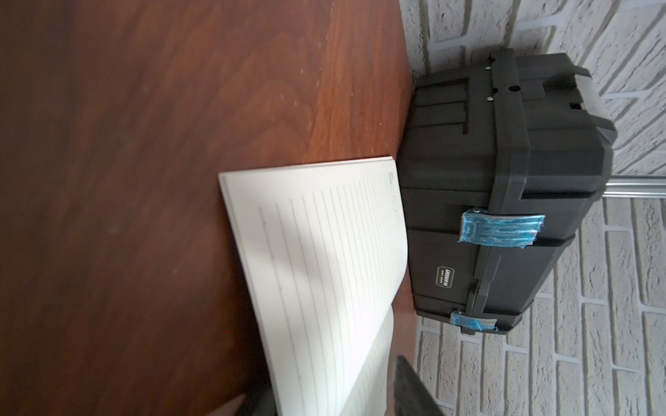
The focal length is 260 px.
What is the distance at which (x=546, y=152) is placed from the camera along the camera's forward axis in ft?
0.69

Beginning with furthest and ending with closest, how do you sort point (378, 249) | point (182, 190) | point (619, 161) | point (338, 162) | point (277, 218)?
point (619, 161) → point (378, 249) → point (338, 162) → point (277, 218) → point (182, 190)

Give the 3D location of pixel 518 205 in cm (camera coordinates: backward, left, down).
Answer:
(-22.6, -16.6, -0.2)

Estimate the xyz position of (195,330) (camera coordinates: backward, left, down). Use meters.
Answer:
(-0.066, 0.035, 0.029)

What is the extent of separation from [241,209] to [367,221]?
110 mm

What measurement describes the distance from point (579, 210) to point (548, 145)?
6.3 centimetres

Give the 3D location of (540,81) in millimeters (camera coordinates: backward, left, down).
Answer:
(-260, -210, -120)

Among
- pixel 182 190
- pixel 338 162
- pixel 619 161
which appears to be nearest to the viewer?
pixel 182 190

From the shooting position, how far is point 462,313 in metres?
0.42

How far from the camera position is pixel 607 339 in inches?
19.76

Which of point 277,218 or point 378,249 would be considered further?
point 378,249

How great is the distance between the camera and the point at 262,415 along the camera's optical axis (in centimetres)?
6.6

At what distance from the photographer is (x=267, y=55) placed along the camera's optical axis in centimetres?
8.6

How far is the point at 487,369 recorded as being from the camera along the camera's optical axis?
562mm

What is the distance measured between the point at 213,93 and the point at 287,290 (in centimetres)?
6.0

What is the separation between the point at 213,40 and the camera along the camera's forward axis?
0.07 meters

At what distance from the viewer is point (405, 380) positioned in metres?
0.07

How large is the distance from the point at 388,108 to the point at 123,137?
0.687ft

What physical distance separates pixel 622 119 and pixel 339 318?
1.852 feet

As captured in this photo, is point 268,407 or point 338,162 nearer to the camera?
point 268,407

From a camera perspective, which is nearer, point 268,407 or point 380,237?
point 268,407

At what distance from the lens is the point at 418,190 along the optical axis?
265mm

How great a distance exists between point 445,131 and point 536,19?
16.1 cm
